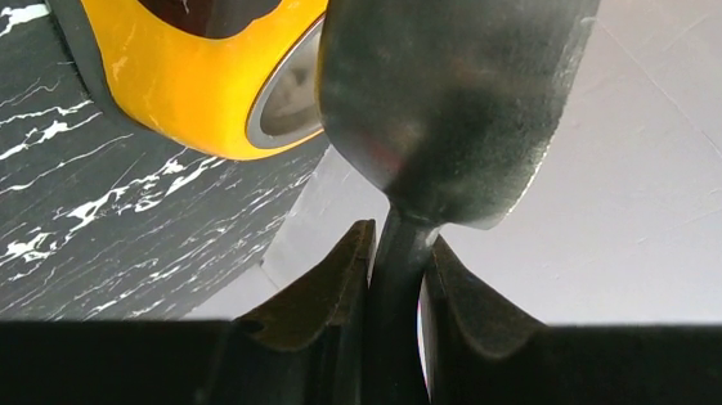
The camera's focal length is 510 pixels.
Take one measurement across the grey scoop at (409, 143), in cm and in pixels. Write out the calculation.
Real size ~ 4.5 cm
Edge pixels: (322, 118), (531, 178)
Size in pixels = sqrt((531 - 322)**2 + (178 - 118)**2) = 217 px
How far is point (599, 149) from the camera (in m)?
0.336
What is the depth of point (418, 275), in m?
0.108
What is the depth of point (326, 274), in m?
0.100
